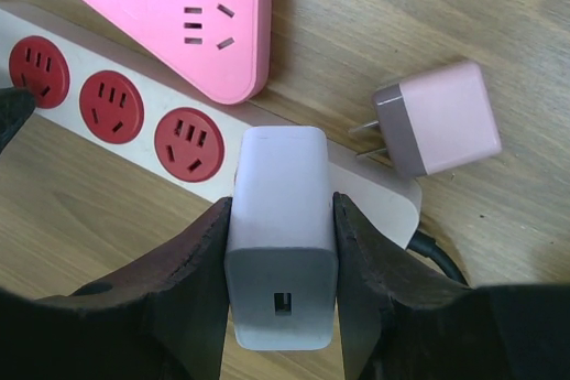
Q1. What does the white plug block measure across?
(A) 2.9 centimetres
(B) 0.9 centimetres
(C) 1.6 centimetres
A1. (A)

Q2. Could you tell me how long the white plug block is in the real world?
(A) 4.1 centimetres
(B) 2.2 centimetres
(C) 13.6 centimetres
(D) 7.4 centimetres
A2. (D)

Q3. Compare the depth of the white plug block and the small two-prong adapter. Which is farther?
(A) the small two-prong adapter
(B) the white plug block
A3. (A)

